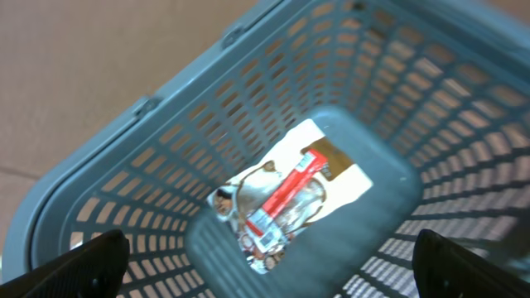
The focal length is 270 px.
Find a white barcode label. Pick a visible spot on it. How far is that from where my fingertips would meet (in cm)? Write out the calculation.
Where the fingertips would meet: at (263, 245), depth ≈ 9.5 cm
White barcode label: at (308, 158), depth ≈ 42.7 cm
Forward = object depth - fingertip depth = 42.7 - 9.5 = 33.2 cm
Right of the fingertips ≈ 6.8 cm
Down from the fingertips ≈ -2.0 cm
Total distance = √(forward² + right² + down²) = √(33.2² + 6.8² + (-2.0)²) = 33.9 cm
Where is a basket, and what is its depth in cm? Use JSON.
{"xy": [403, 71], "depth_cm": 31.3}
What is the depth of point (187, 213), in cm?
42.3
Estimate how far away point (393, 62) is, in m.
0.315
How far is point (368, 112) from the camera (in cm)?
41.6
